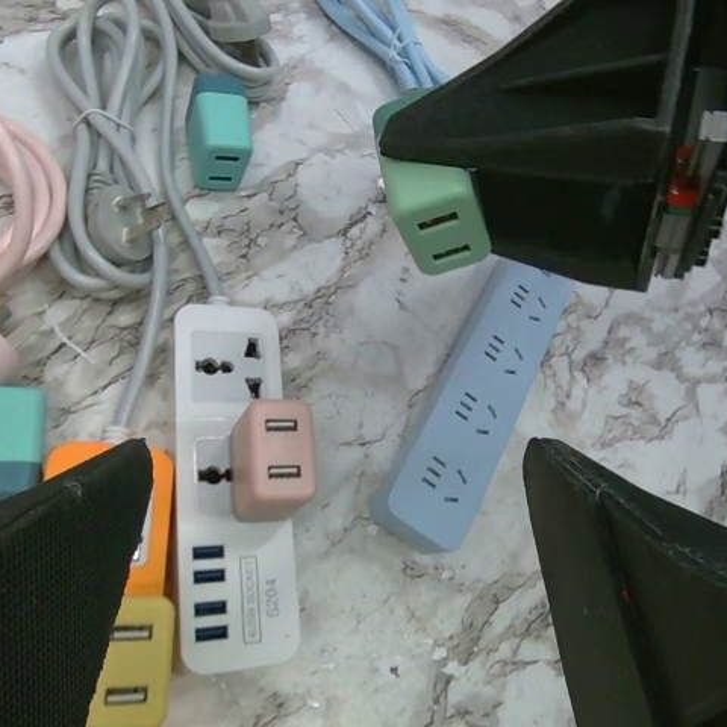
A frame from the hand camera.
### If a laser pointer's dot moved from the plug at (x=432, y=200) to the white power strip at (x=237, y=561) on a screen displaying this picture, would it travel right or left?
left

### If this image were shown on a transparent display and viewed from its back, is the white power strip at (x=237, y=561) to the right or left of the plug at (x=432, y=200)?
right

